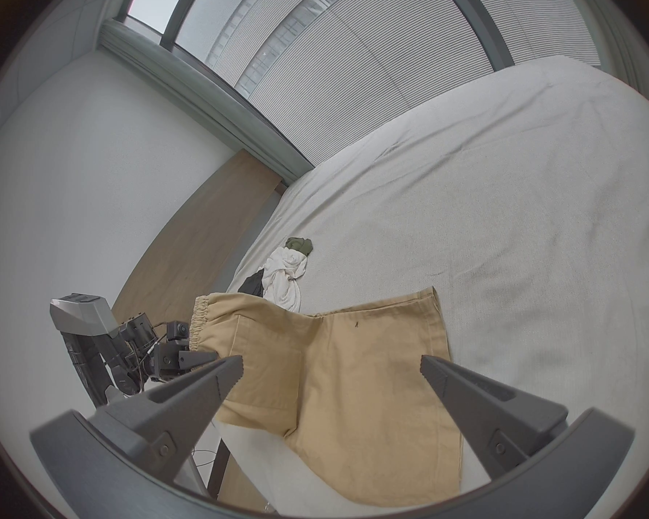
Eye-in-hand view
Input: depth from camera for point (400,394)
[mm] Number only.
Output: 187
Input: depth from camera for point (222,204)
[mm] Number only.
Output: 1058
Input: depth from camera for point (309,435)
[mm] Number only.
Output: 226
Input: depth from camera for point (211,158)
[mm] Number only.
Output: 1118
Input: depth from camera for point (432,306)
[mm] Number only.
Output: 211
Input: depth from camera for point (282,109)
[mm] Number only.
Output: 1049
